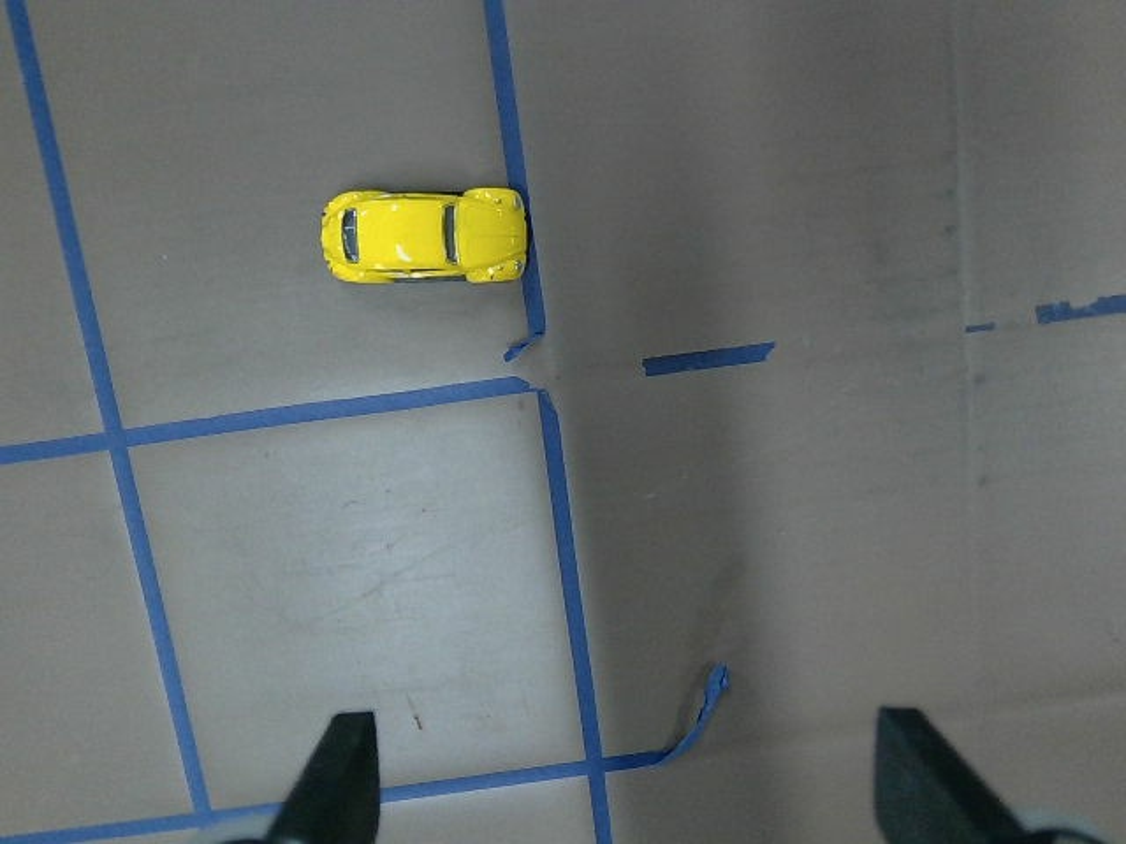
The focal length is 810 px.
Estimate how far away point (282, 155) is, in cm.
43.4
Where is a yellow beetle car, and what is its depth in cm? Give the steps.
Location: (380, 238)
Endpoints: (322, 235), (526, 235)
Span in the image = 526 - 322 = 204 px
Real span ≈ 10.4 cm
Depth = focal length * real span / span in the image = 810 * 10.4 / 204 = 41.3 cm
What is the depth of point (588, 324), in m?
0.455
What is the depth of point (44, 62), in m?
0.421
